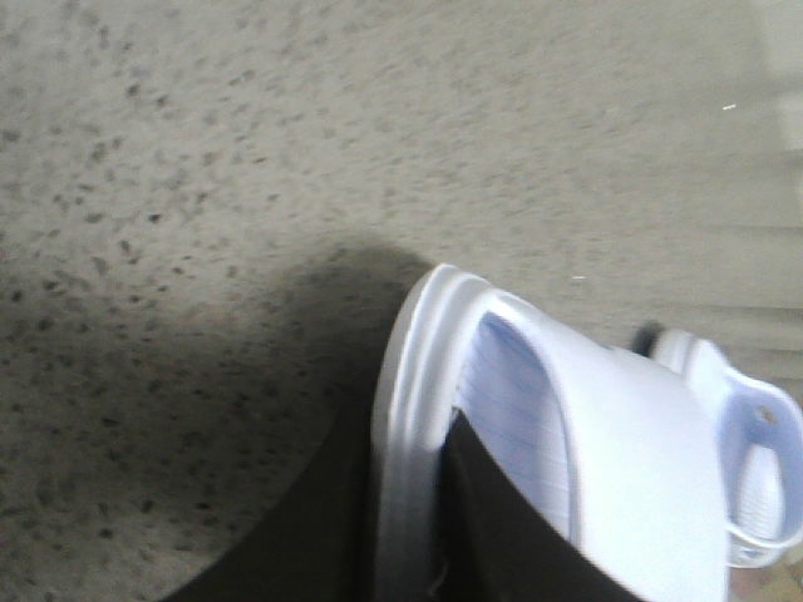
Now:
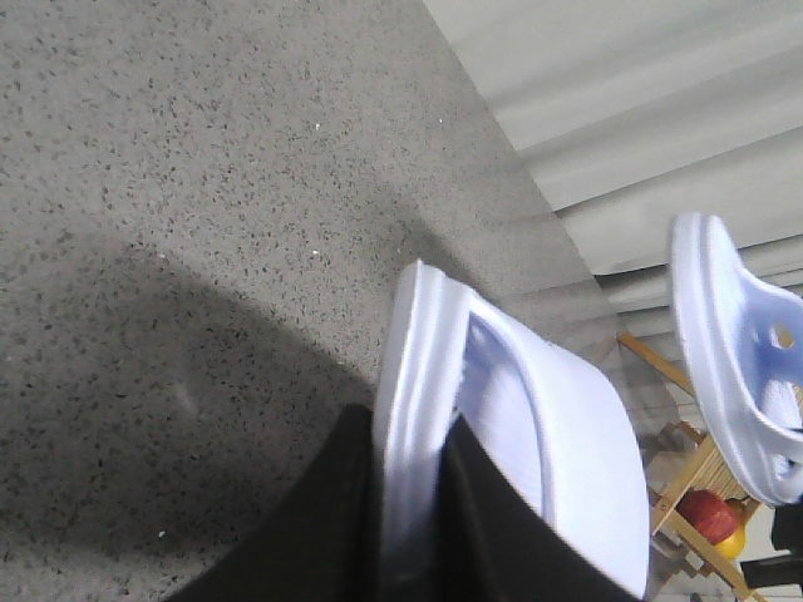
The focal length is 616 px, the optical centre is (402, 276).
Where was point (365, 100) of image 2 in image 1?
[658, 83]
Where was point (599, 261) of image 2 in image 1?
out of view
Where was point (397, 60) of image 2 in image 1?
[696, 31]
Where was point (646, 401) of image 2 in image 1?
out of view
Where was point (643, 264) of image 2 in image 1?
out of view
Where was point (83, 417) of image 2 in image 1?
hidden
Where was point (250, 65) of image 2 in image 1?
[555, 31]
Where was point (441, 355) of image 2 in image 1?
moved
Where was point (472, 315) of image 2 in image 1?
moved
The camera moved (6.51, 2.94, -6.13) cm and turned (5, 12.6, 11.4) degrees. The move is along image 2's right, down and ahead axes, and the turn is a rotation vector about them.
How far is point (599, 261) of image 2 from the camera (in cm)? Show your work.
In image 1: out of view, so can't triangulate
Depth ≈ 89.6 cm
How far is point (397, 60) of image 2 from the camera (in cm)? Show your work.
In image 1: (696, 31)
Lens distortion: small
With the camera's turn undone = (696, 31) rotated by (-5, -12.6, -11.4) degrees = (495, 70)
Shift in x = 495 - 397 = 98 px
Pixels from centre = 495 - 402 = 93 px
Depth = (focal length × move right - pixels from centre × move ahead) / shift = (616 × 6.51 - 93 × (-6.13)) / 98 = (4010.16 - (-570.09)) / 98 = 4580.25 / 98 = 46.7 cm
